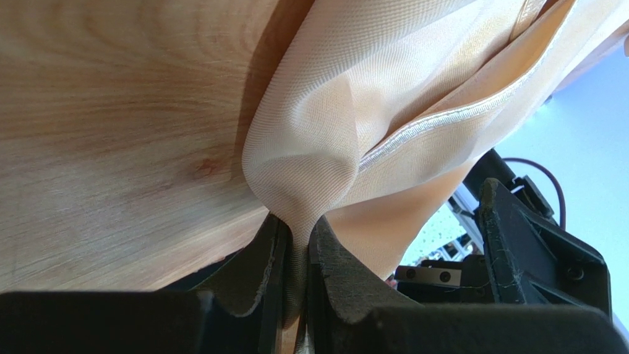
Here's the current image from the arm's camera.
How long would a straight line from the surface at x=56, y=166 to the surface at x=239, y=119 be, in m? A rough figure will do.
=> about 0.04 m
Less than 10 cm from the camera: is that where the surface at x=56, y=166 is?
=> yes
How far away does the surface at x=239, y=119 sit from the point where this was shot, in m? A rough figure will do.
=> about 0.09 m
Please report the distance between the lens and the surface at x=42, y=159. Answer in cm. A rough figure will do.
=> about 6 cm
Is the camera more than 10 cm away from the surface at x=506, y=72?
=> yes
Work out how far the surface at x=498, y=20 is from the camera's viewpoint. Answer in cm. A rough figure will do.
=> about 13 cm
